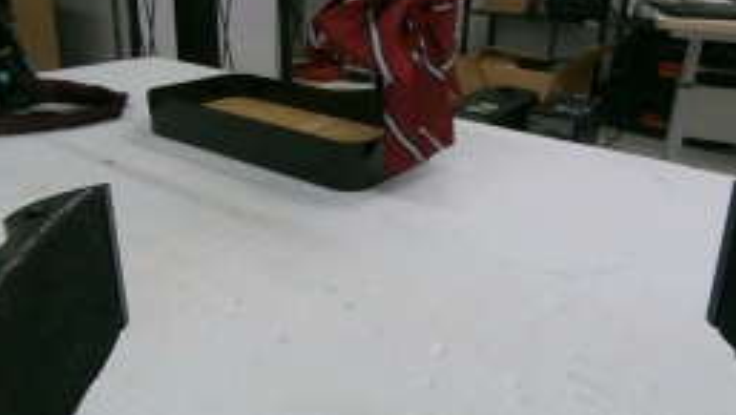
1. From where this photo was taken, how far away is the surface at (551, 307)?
Approximately 25.3 centimeters
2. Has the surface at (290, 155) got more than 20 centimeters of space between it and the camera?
Yes
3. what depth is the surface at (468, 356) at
Approximately 22.1 centimeters
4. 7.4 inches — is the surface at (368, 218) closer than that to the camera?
No
